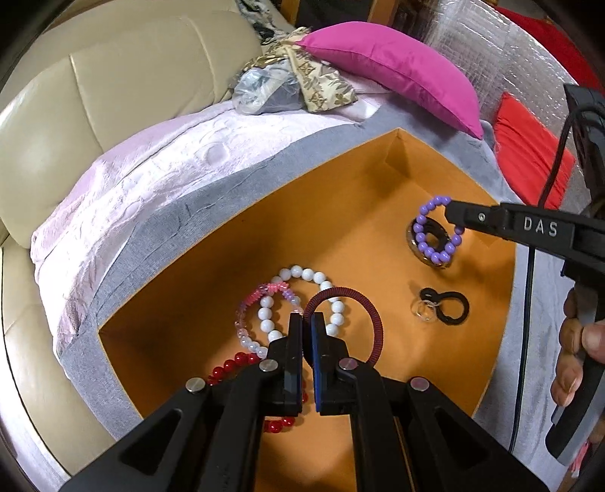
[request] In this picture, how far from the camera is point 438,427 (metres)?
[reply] 0.043 m
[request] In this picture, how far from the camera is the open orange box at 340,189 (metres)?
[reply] 0.232 m
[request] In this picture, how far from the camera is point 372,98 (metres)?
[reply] 0.389 m
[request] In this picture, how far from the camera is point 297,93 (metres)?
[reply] 0.368 m
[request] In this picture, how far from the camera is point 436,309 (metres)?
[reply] 0.172 m
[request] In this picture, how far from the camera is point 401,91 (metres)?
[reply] 0.312 m
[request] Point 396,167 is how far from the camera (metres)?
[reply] 0.279 m
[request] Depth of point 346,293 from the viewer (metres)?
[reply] 0.128 m
